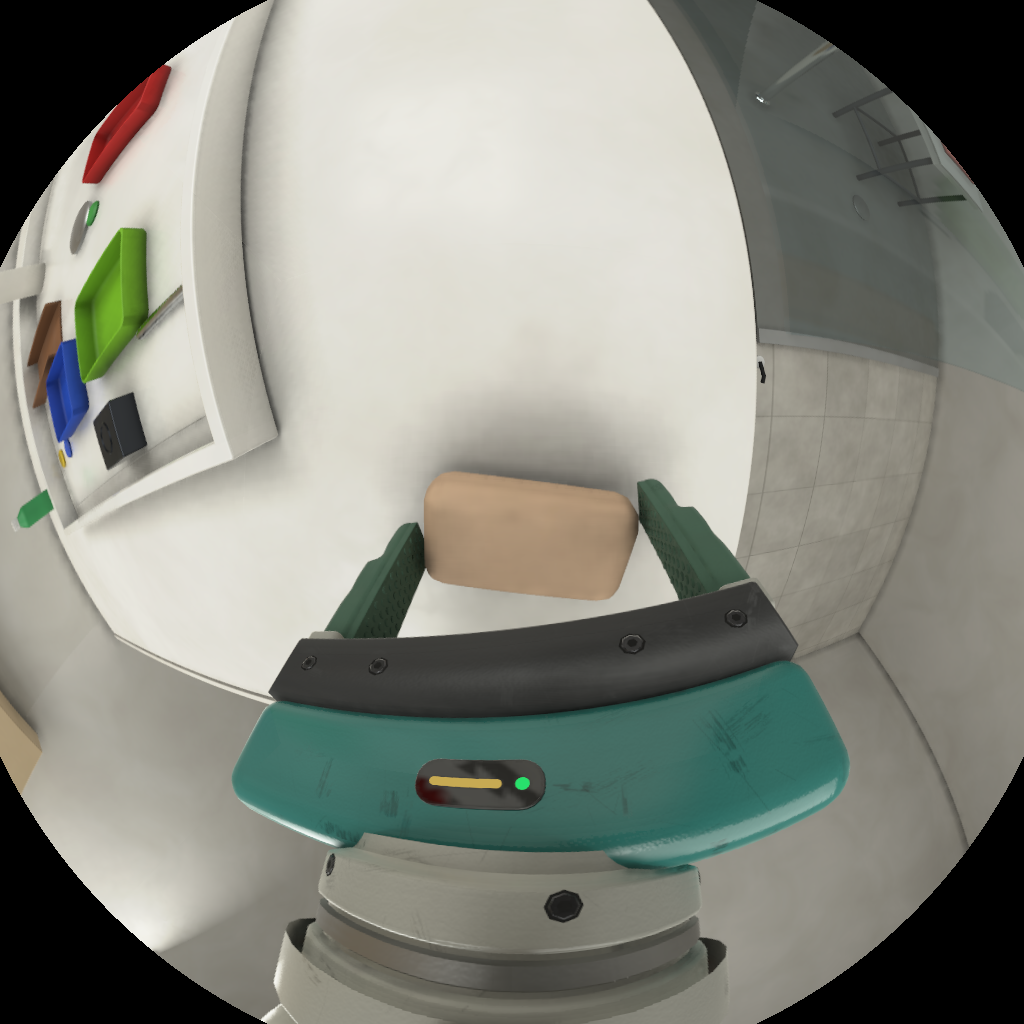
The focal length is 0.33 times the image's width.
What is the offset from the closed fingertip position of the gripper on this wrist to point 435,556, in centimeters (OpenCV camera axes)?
(-3.9, 1.4, -1.4)

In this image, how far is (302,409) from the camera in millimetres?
155

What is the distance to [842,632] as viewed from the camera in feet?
4.809

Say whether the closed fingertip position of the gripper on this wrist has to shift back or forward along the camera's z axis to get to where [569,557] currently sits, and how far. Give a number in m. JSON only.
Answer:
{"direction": "back", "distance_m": 0.018}

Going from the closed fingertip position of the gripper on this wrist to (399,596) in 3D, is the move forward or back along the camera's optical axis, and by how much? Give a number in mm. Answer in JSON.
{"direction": "back", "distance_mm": 27}

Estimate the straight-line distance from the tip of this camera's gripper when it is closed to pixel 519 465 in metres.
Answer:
0.030

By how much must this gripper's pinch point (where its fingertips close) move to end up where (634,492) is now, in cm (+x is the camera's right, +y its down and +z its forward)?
(5.6, -1.4, 1.5)

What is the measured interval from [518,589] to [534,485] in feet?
0.148

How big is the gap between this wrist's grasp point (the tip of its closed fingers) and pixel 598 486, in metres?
0.043

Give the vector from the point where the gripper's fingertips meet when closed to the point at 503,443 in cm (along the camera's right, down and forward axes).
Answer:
(-1.1, -3.7, 0.8)

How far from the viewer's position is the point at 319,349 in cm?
14.0

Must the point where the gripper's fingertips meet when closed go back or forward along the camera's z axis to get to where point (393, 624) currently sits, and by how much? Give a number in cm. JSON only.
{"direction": "back", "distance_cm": 3.6}

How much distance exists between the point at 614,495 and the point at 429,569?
0.278 feet

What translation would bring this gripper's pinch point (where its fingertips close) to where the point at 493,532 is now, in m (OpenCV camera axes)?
(-0.014, 0.004, -0.022)

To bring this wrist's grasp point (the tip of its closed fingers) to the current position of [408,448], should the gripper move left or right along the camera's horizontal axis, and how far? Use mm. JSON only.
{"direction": "left", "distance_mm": 59}

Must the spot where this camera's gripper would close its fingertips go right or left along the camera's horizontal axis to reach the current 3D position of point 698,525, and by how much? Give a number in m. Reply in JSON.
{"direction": "right", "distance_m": 0.054}

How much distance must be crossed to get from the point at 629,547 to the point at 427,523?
0.270 feet

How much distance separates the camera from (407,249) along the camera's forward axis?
0.386ft

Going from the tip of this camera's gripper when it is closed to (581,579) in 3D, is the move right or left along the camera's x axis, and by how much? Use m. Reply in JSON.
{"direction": "right", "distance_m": 0.022}

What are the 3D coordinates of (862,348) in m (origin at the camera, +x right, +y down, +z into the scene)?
(1.386, -0.647, 0.720)
